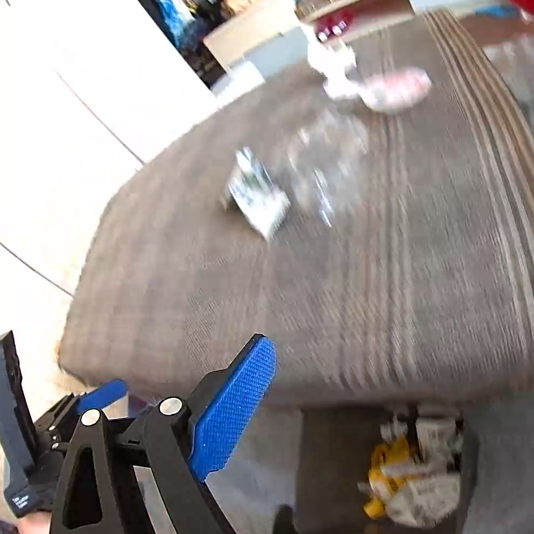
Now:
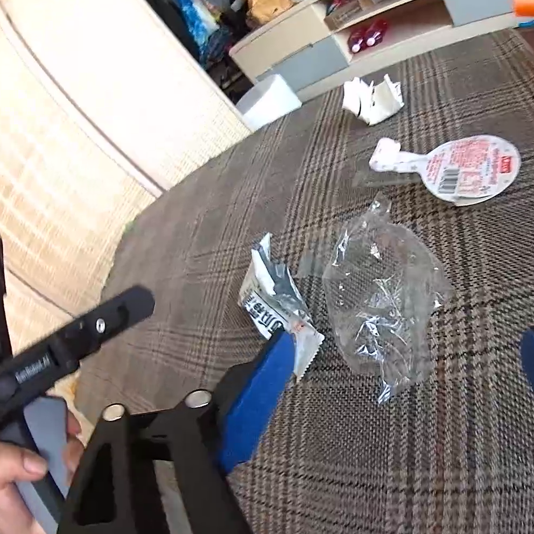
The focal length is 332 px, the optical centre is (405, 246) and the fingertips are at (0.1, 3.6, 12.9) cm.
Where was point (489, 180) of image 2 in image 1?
[409, 97]
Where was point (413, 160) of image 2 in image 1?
[356, 89]
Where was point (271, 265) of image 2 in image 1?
[251, 161]
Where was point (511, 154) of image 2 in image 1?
[425, 79]
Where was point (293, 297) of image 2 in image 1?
[266, 180]
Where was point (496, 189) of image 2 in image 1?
[413, 102]
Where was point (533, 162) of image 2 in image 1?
[442, 84]
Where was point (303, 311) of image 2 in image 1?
[273, 186]
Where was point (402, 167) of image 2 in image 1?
[348, 93]
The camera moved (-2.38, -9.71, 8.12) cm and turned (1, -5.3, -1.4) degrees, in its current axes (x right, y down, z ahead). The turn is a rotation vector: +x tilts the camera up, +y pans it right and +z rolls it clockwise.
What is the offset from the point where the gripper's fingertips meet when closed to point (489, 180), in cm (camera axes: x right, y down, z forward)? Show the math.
In image 1: (409, 97)
Lens distortion: too large to triangulate
Depth by eye ≈ 21.1 cm
Right of the camera ≈ 5.6 cm
Down from the camera ≈ -4.3 cm
Offset = (right, down, depth) - fingertips = (5.6, -4.3, 21.1) - (0.1, 3.6, 12.9) = (5.5, -7.9, 8.2) cm
Between the fingers? no
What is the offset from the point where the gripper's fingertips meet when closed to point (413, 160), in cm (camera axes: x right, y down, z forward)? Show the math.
In image 1: (356, 89)
Lens distortion: too large to triangulate
Depth by eye ≈ 24.1 cm
Right of the camera = (x - centre x) * depth / focal length = (413 - 405) * 24.1 / 332 = 0.6 cm
Down from the camera = (y - centre y) * depth / focal length = (160 - 246) * 24.1 / 332 = -6.2 cm
Offset = (right, down, depth) - fingertips = (0.6, -6.2, 24.1) - (0.1, 3.6, 12.9) = (0.5, -9.8, 11.2) cm
Between the fingers? no
